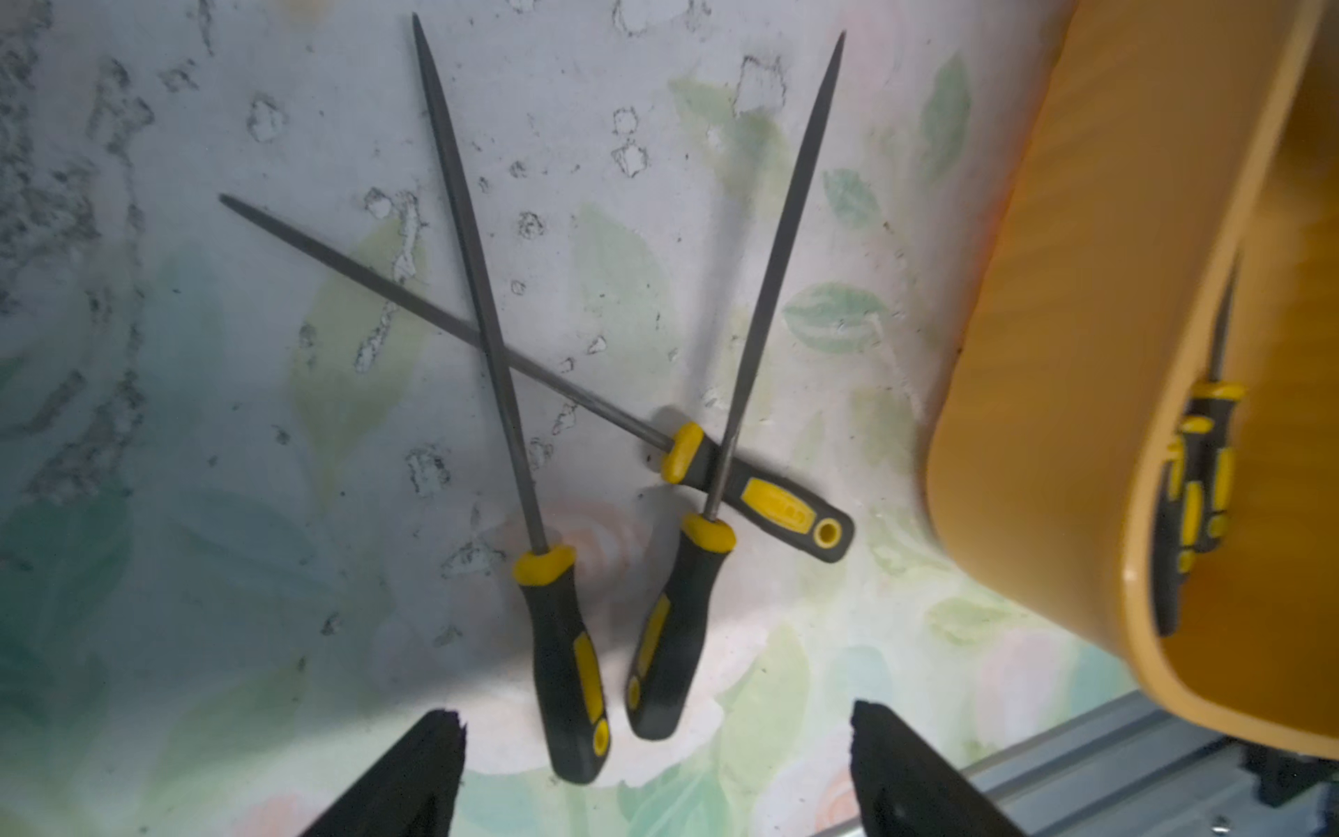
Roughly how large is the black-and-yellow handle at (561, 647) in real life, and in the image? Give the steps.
Real size ≈ 5.7 cm
Edge pixels: (543, 554), (587, 782)
Apparent size = √((587 − 543)² + (782 − 554)²) = 232 px
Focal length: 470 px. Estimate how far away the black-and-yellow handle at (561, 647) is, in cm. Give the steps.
Distance = focal length × real size / apparent size = 470 × 5.7 / 232 = 11.5 cm
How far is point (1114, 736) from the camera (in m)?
0.20
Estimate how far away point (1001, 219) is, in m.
0.15
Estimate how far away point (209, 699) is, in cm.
11.1
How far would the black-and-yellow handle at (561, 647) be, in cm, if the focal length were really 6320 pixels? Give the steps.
Distance = focal length × real size / apparent size = 6320 × 5.7 / 232 = 155.3 cm
